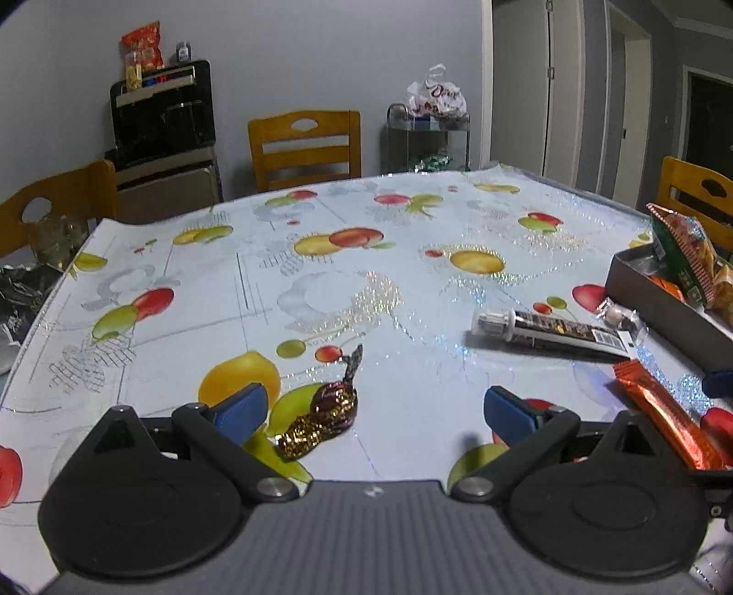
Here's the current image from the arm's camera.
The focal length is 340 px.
What's the extra depth of the spot at (593, 107) beyond the spot at (483, 463)? Tell me briefly.
159.8 cm.

Using depth, how far is the spot at (483, 463) from the spot at (599, 518)? Tell me briefly.
Approximately 11.3 cm.

Identify whichever of the spot at (637, 154) and the spot at (340, 15) lies farther from the camera. Tell me briefly.
I think the spot at (637, 154).

How far is the spot at (109, 175) from me, looking through this camera? Tell me briefly.
I'd say 42.1 cm.

Give me the direct distance from the spot at (340, 15) to the spot at (593, 107). Tell me briefly.
It comes to 188.8 cm.

From where the camera is, is the spot at (584, 185) the more distant one compared to the spot at (599, 518)?
Yes

